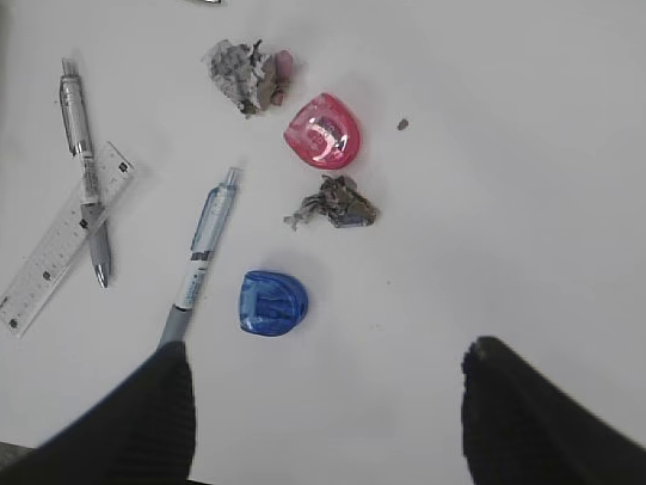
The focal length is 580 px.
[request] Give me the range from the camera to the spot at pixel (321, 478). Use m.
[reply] It's 0.369 meters away.
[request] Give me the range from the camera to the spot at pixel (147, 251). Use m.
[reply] Around 0.386 meters.
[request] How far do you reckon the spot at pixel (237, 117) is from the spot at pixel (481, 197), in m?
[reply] Roughly 0.154 meters in a straight line.
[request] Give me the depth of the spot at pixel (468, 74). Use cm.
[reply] The camera is 32.1 centimeters from the spot at pixel (468, 74).
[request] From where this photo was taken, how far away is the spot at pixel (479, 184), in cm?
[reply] 32.5 centimeters or so.
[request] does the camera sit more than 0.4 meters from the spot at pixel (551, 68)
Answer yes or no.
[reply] no
